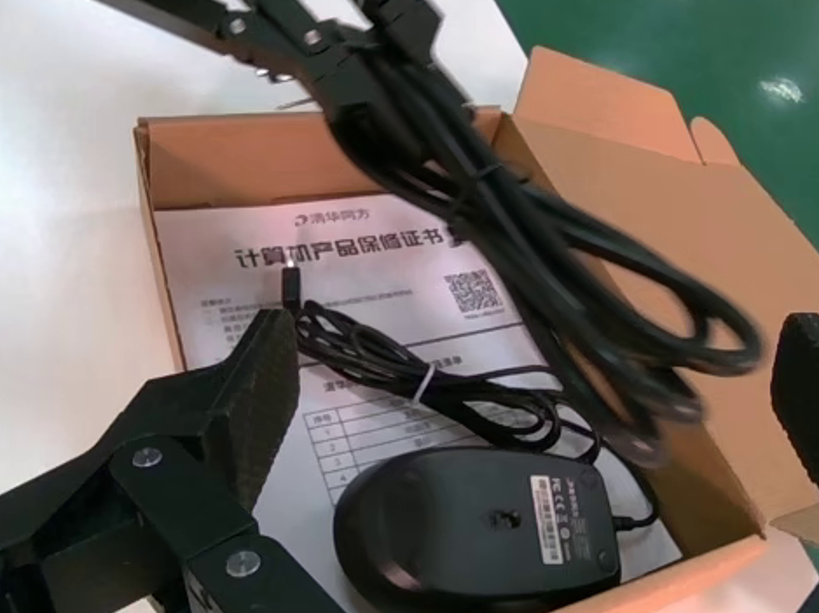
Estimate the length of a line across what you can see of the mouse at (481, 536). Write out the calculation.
True span ≈ 9.5 cm
Opposite edges: (334, 536), (615, 536)
Span in pixels = 615 − 334 = 281 px
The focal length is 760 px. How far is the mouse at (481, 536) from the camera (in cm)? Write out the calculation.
Depth = focal length × true span ÷ span in pixels = 760 × 9.5 ÷ 281 = 25.7 cm
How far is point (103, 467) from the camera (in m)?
0.10
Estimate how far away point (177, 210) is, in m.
0.33
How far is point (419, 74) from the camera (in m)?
0.22
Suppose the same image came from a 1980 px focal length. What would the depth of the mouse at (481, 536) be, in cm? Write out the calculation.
Depth = focal length × true span ÷ span in pixels = 1980 × 9.5 ÷ 281 = 66.9 cm
